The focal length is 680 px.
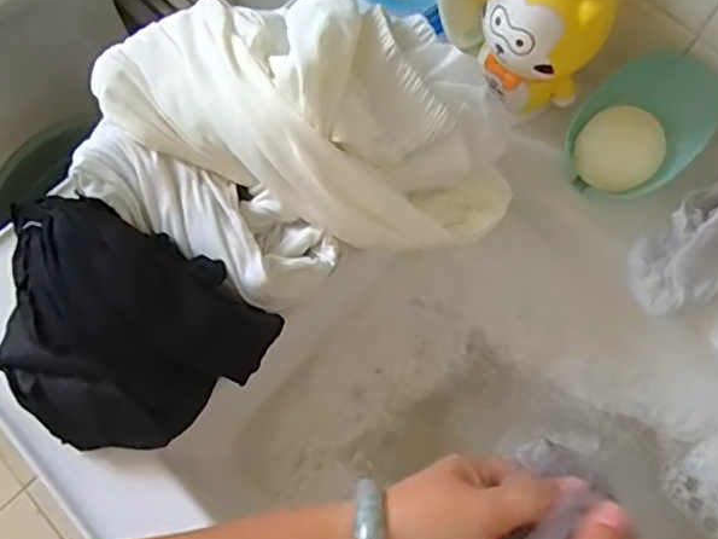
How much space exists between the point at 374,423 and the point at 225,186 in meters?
0.204

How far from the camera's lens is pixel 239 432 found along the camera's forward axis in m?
0.500

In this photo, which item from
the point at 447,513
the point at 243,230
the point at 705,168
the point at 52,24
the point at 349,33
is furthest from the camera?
the point at 52,24

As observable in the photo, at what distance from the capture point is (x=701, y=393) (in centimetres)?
51.2

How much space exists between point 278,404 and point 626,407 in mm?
260

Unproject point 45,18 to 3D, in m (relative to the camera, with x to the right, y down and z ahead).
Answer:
(-0.531, -0.424, 1.132)

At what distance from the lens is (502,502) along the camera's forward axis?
36.1 cm

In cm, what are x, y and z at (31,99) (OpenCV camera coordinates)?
(-60.6, -31.5, 124.8)

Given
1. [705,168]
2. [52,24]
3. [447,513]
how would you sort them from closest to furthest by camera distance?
[447,513], [705,168], [52,24]

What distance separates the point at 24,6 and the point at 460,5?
874mm

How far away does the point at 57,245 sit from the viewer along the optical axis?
0.416 meters

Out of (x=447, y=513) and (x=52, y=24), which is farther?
(x=52, y=24)

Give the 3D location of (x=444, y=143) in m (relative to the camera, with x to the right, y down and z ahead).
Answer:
(0.054, -0.079, 0.421)

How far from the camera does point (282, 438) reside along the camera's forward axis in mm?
501

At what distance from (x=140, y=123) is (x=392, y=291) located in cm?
21.7

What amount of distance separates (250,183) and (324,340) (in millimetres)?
133

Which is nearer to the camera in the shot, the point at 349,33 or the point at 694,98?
the point at 349,33

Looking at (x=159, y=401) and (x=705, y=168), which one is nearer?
(x=159, y=401)

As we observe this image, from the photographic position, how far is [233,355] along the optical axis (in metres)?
0.439

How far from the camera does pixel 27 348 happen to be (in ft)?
1.393

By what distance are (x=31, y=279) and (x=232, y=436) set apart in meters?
0.178

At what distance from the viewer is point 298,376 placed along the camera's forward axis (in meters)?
0.514

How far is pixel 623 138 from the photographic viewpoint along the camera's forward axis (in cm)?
47.6
